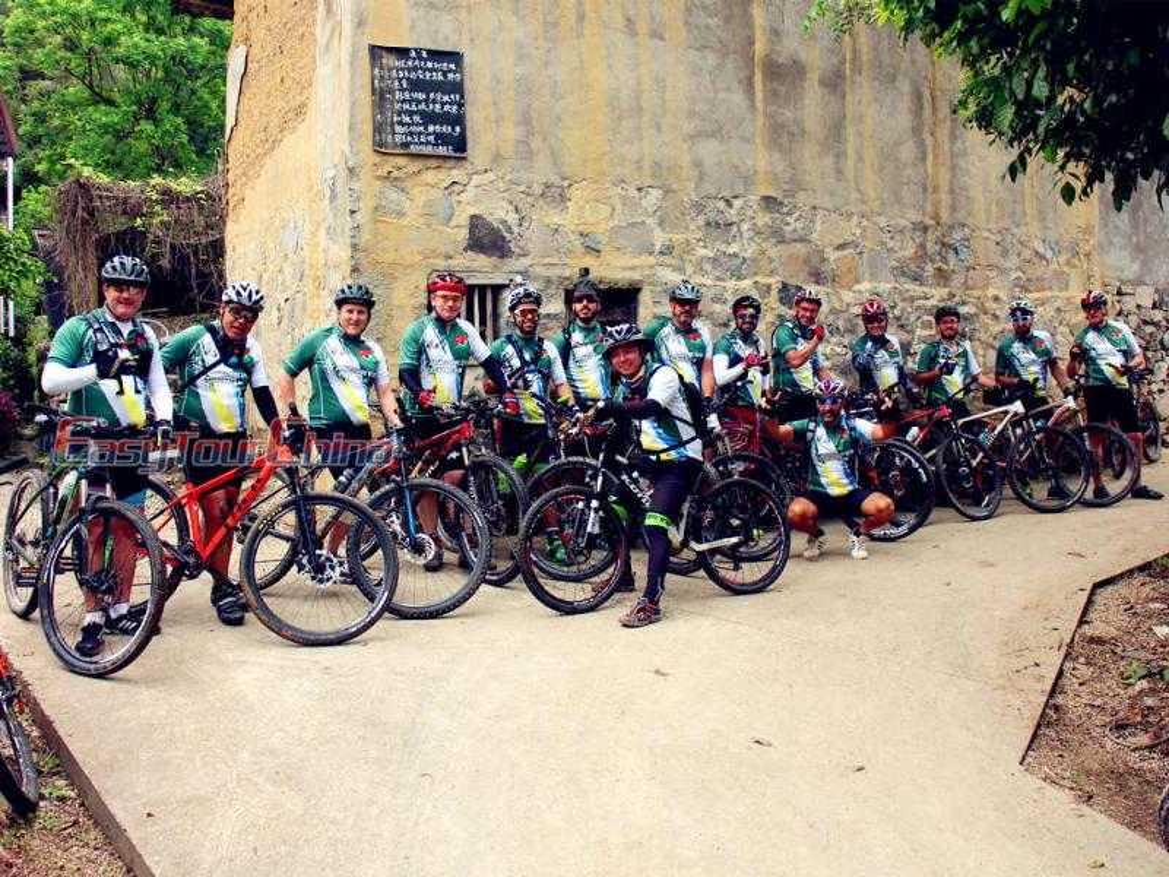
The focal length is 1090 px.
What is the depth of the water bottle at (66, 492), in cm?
554.7
